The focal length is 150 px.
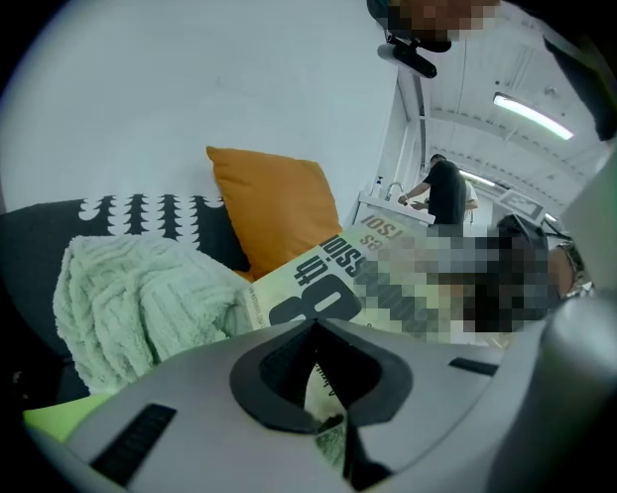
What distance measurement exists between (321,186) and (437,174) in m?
1.262

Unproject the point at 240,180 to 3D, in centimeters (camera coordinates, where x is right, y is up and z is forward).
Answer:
(-13.9, 13.5, 28.0)

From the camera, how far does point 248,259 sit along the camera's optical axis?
32.9 centimetres

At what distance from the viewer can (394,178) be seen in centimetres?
223.0

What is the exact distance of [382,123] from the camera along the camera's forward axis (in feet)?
2.723

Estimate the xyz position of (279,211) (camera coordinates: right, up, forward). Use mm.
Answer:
(-63, 75, 318)

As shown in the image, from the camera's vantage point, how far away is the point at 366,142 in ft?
2.535

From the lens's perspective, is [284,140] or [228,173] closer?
[228,173]

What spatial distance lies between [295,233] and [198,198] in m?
0.232

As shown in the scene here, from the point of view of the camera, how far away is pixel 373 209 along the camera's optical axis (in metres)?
0.908

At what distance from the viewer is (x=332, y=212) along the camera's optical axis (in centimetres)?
47.2

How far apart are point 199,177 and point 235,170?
0.337ft

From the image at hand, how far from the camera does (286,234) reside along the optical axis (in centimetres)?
31.9

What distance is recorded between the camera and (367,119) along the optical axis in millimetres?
690

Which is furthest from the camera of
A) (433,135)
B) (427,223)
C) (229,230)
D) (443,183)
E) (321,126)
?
(433,135)

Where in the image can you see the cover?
(330, 282)

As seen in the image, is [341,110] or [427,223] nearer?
[341,110]

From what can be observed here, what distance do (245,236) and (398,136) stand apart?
262.1cm
